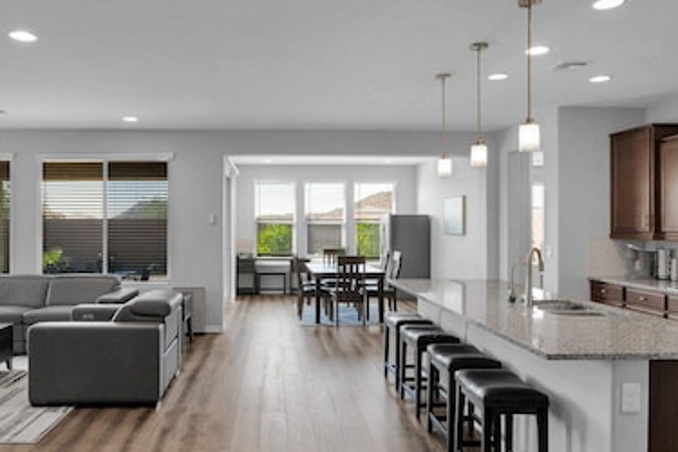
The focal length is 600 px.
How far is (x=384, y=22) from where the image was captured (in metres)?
3.69

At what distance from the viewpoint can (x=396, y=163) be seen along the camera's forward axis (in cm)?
1217

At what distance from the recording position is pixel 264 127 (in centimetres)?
744

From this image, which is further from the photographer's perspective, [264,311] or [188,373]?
[264,311]

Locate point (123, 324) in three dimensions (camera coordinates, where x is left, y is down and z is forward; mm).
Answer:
(1639, 748, 4399)

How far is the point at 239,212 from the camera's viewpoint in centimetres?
1192

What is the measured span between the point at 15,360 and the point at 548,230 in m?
5.76

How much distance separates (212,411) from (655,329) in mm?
2942

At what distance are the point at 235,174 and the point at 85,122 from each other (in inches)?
177

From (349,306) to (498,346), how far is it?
635 centimetres

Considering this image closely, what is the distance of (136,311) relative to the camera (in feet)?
14.7

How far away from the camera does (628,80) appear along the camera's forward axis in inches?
209

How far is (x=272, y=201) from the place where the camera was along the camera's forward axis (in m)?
12.1

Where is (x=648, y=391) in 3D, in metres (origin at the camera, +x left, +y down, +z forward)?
(-1.32, 0.72, 2.71)

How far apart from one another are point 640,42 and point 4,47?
172 inches

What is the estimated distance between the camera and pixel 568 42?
4196mm

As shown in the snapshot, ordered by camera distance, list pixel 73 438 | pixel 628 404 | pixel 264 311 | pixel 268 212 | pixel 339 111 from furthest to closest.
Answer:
pixel 268 212
pixel 264 311
pixel 339 111
pixel 73 438
pixel 628 404

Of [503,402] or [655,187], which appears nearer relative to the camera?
[503,402]

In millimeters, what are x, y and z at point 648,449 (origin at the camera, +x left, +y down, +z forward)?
(-1333, 973, 2723)

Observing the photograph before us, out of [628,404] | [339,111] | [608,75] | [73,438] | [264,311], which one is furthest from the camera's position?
[264,311]

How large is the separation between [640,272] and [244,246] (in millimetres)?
7434

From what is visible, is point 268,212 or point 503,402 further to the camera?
point 268,212

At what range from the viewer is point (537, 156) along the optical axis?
8.47 meters
